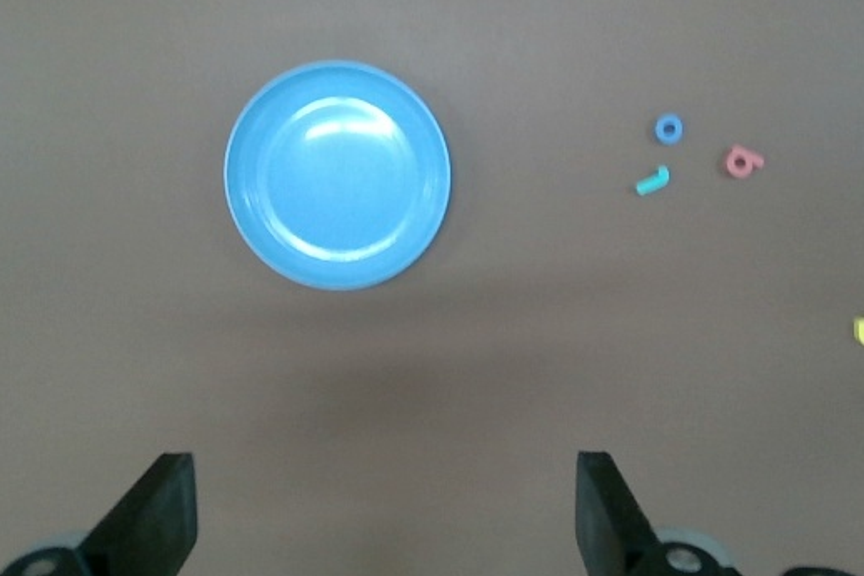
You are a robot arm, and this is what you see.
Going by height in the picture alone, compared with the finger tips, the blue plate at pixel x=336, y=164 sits higher.
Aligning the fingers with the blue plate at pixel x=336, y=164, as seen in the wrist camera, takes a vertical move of 8 cm up.
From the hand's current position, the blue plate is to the left.
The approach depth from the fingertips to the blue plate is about 43 cm.
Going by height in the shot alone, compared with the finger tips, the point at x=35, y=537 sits lower.
